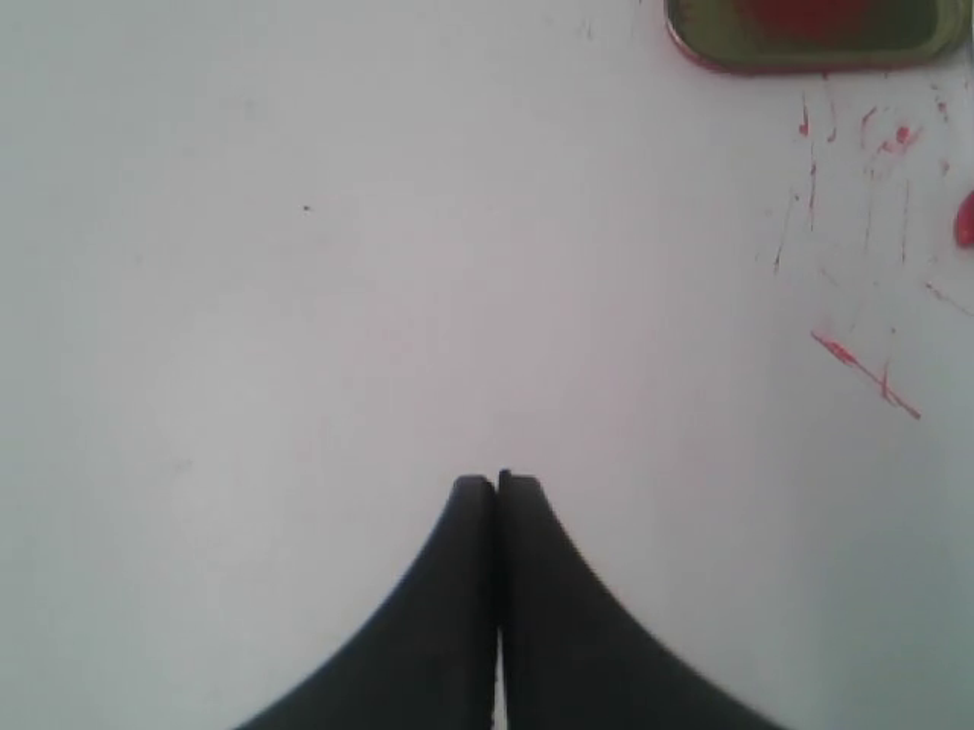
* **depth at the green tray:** 32.2 cm
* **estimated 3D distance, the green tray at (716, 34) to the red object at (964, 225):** 12.9 cm
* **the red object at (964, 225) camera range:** 30.9 cm
